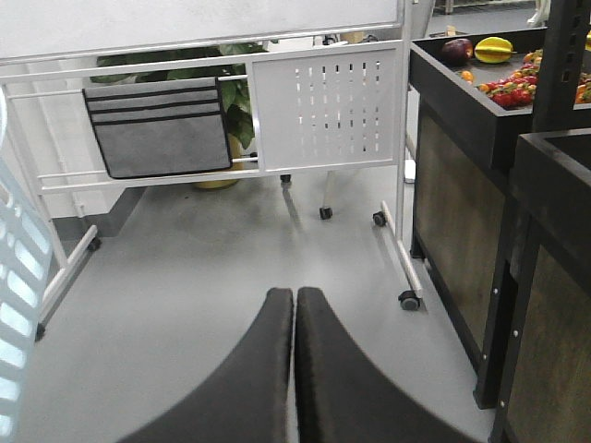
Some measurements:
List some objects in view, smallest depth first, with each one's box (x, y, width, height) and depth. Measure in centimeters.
1. black wooden display stand: [490, 129, 101, 314]; 79.2 cm
2. red tomato: [491, 92, 22, 17]; 102.1 cm
3. red tomato: [511, 89, 21, 16]; 102.7 cm
4. black wooden display stand: [410, 0, 181, 408]; 111.6 cm
5. yellow fruit: [475, 37, 38, 27]; 133.8 cm
6. dark purple eggplant: [440, 38, 34, 28]; 136.0 cm
7. white metal rolling rack: [0, 0, 421, 319]; 141.8 cm
8. white perforated panel: [253, 42, 152, 129]; 141.8 cm
9. gray fabric organizer: [83, 78, 149, 101]; 142.5 cm

